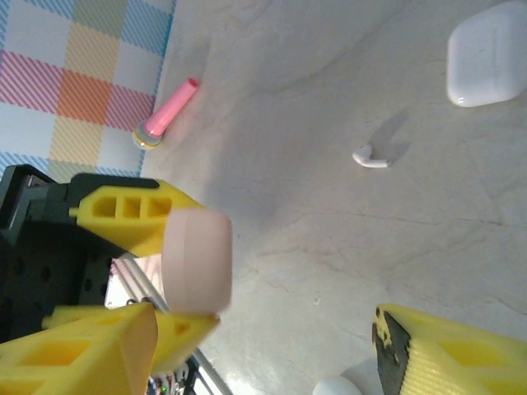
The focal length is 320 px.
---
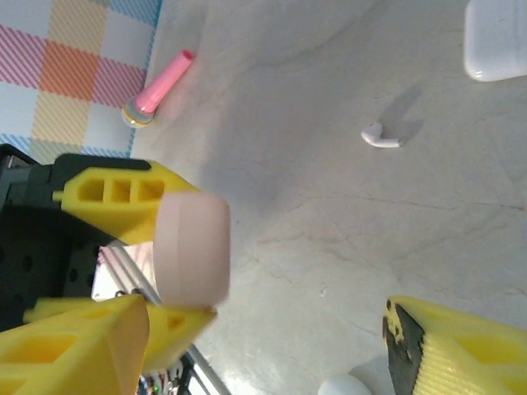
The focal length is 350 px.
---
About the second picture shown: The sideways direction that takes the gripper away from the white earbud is left.
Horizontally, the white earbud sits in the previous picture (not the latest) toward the right.
